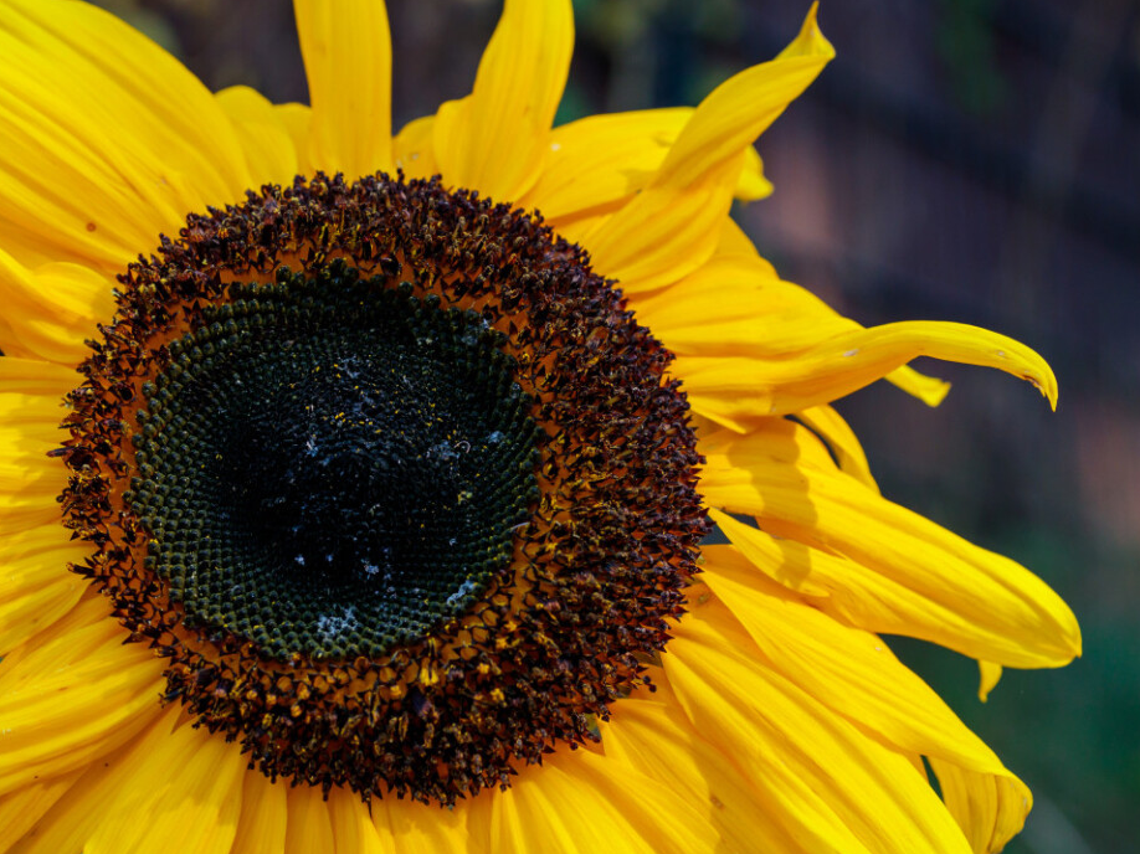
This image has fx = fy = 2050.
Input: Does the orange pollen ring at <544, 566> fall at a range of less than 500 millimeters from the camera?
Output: Yes.
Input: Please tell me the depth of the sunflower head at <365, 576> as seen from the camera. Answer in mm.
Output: ~290 millimeters.
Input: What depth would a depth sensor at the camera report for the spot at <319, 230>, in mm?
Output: ~282 millimeters.
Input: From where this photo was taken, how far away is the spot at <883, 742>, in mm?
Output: ~269 millimeters.
